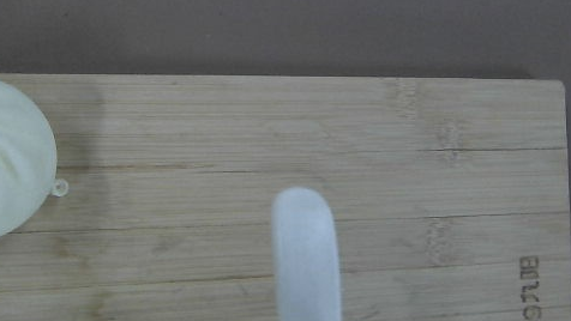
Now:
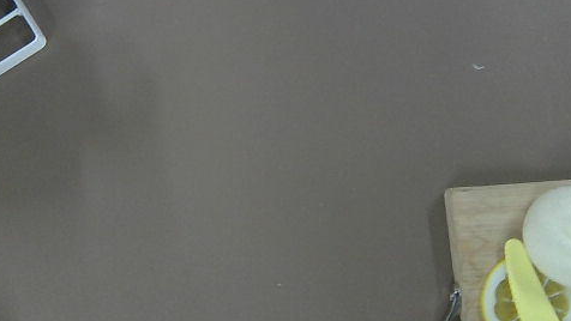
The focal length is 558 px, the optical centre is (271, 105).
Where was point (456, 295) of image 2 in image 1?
out of view
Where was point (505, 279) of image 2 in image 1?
out of view
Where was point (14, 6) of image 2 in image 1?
out of view
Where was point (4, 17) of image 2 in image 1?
out of view
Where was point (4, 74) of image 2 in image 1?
out of view
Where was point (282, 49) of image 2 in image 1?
out of view
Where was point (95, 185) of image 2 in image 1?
out of view
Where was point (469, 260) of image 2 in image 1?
out of view
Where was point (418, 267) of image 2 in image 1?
out of view
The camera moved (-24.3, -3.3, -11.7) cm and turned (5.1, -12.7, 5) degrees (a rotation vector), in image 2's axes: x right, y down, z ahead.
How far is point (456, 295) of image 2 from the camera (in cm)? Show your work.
In image 1: out of view, so can't triangulate
Depth ≈ 35.1 cm
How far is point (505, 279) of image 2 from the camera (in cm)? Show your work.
In image 1: out of view, so can't triangulate
Depth ≈ 34.2 cm
